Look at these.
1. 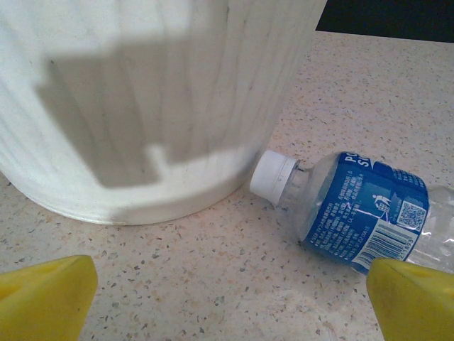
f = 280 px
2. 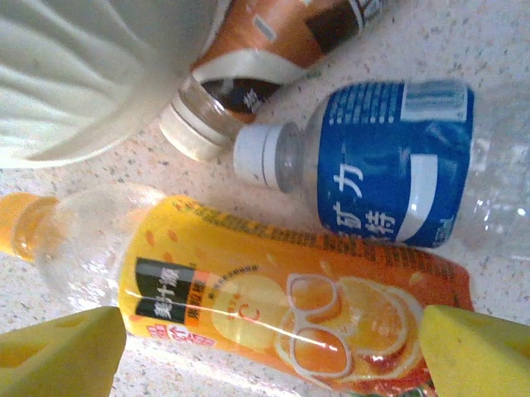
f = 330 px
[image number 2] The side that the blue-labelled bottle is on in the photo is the right.
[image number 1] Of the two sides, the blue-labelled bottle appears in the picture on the right.
